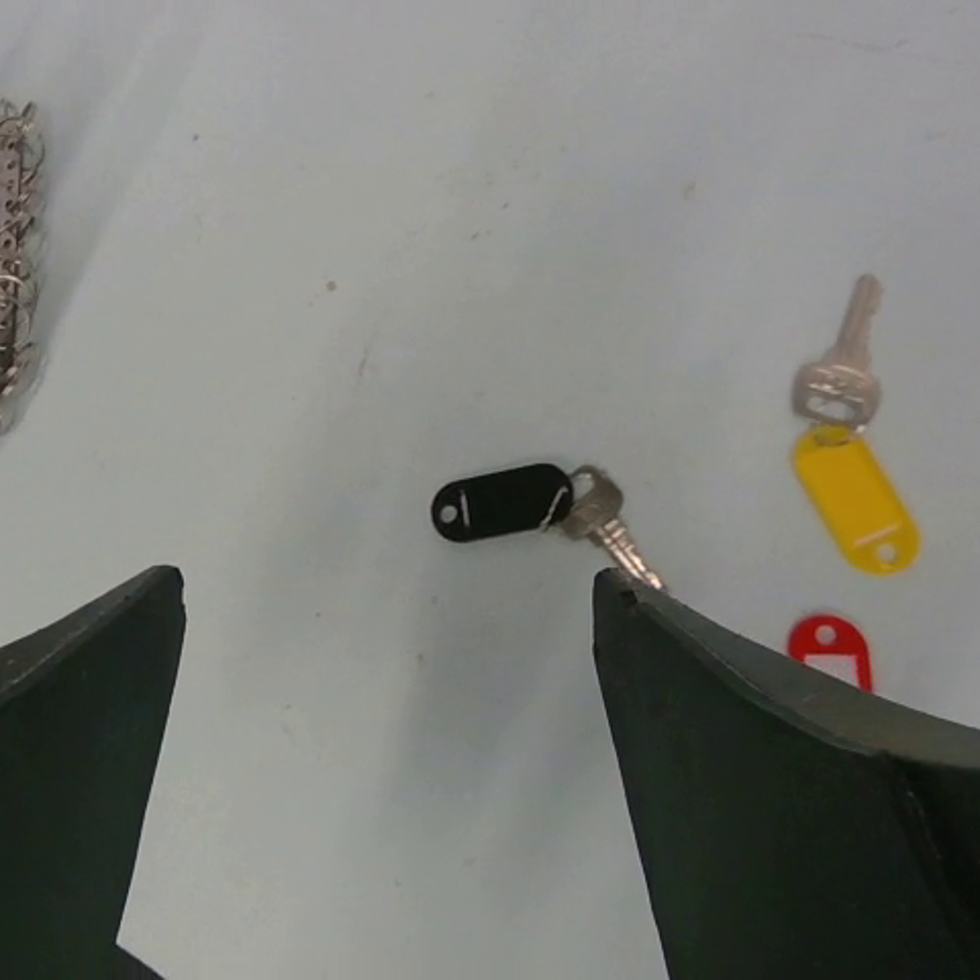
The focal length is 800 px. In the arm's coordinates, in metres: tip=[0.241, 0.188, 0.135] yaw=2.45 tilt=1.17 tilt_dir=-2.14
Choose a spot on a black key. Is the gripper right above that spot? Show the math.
Black key: pixel (529, 499)
Where the gripper would land: (491, 639)
Offset right in the image ≈ 0.016 m
Offset up in the image ≈ 0.045 m
Image right, in the arm's axes = (cos(yaw), sin(yaw)) = (cos(2.45), sin(2.45)) = (-0.770, 0.638)
Image up, in the arm's axes = (-sin(yaw), cos(yaw)) = (-0.638, -0.770)
Move = offset right · image right + offset up · image up = 0.016 · (-0.770, 0.638) + 0.045 · (-0.638, -0.770) = (-0.041, -0.024) m
Target = tip + move = (0.241, 0.188) + (-0.041, -0.024) = (0.200, 0.164) m
Length of the move = √((-0.041)² + (-0.024)²) = 0.048 m
Lined up (within 0.02 m)? 0.048 ≥ 0.02, so no
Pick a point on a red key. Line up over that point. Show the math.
Red key: pixel (827, 644)
Where the gripper would land: (491, 639)
Offset right in the image ≈ 0.102 m
Offset up in the image ≈ -0.005 m
Image right, in the arm's axes = (cos(yaw), sin(yaw)) = (cos(2.45), sin(2.45)) = (-0.770, 0.638)
Image up, in the arm's axes = (-sin(yaw), cos(yaw)) = (-0.638, -0.770)
Move = offset right · image right + offset up · image up = 0.102 · (-0.770, 0.638) + (-0.005) · (-0.638, -0.770) = (-0.075, 0.069) m
Target = tip + move = (0.241, 0.188) + (-0.075, 0.069) = (0.166, 0.257) m
Length of the move = √((-0.075)² + 0.069²) = 0.102 m
Already lined up (within 0.02 m)? 0.102 ≥ 0.02, so no
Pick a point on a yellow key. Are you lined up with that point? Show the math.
Yellow key: pixel (852, 491)
Where the gripper would land: (491, 639)
Offset right in the image ≈ 0.114 m
Offset up in the image ≈ 0.041 m
Image right, in the arm's axes = (cos(yaw), sin(yaw)) = (cos(2.45), sin(2.45)) = (-0.770, 0.638)
Image up, in the arm's axes = (-sin(yaw), cos(yaw)) = (-0.638, -0.770)
Move = offset right · image right + offset up · image up = 0.114 · (-0.770, 0.638) + 0.041 · (-0.638, -0.770) = (-0.114, 0.041) m
Target = tip + move = (0.241, 0.188) + (-0.114, 0.041) = (0.127, 0.229) m
Length of the move = √((-0.114)² + 0.041²) = 0.121 m
Lined up (within 0.02 m)? 0.121 ≥ 0.02, so no
